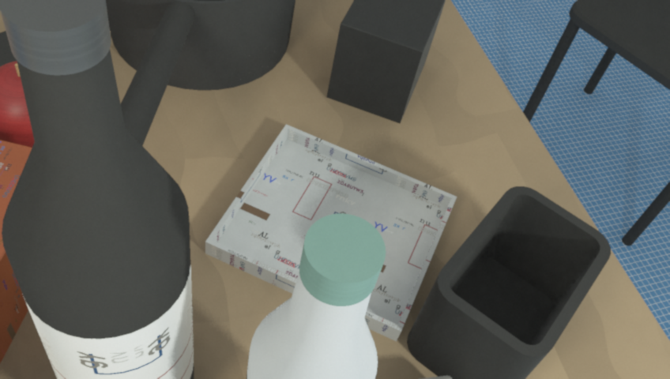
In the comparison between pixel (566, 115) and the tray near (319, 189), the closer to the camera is the tray near (319, 189).
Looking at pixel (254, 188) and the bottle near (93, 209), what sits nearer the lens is the bottle near (93, 209).
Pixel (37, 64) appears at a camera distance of 21.2 centimeters.
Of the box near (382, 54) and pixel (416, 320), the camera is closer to pixel (416, 320).
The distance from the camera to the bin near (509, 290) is 52.9 centimeters.
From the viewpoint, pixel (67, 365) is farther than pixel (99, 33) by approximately 12.0 centimeters.
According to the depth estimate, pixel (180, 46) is 50.3 centimeters from the camera.
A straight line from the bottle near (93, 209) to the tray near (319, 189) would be 31.1 centimeters long.
